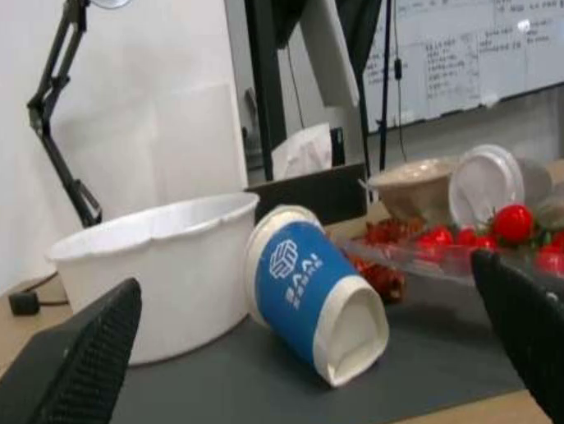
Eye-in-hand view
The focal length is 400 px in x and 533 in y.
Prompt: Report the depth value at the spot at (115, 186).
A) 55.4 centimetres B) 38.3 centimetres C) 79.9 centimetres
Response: C) 79.9 centimetres

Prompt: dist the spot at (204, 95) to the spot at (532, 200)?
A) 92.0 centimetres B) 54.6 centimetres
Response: B) 54.6 centimetres

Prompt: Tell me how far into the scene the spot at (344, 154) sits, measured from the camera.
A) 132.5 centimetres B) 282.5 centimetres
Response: B) 282.5 centimetres

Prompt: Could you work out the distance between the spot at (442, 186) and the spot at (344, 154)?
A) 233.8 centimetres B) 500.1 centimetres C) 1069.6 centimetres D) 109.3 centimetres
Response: A) 233.8 centimetres

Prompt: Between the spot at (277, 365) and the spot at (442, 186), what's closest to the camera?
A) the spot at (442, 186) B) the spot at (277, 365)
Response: B) the spot at (277, 365)

